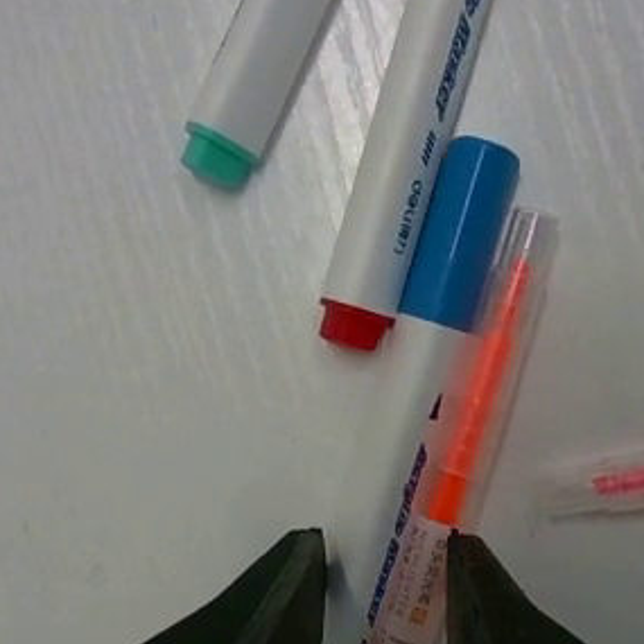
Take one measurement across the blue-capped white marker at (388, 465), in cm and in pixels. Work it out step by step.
Actual span ≈ 1.3 cm
Endpoints: (351, 453), (420, 475)
Apparent span = √((420 - 351)² + (475 - 453)²) = 72 px
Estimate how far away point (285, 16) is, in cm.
14.4
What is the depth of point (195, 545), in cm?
15.8
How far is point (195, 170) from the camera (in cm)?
14.8
